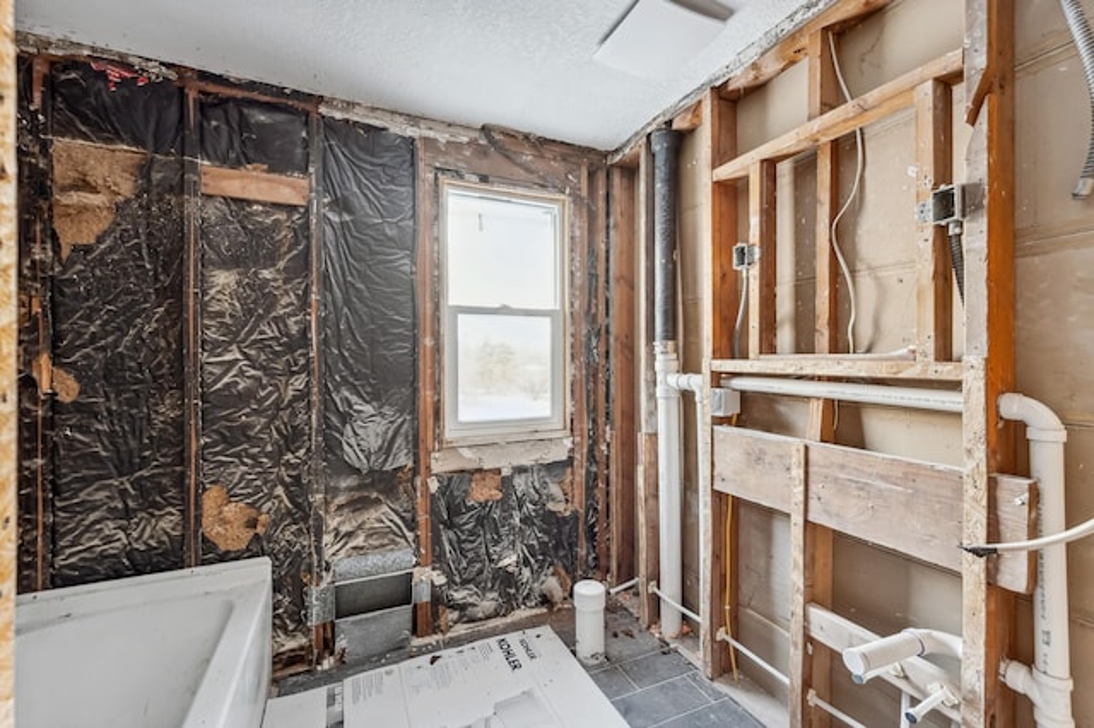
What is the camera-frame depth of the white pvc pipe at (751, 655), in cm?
173.4
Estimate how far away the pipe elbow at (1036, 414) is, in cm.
101.0
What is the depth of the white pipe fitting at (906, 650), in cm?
113.7
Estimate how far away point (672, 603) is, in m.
2.106
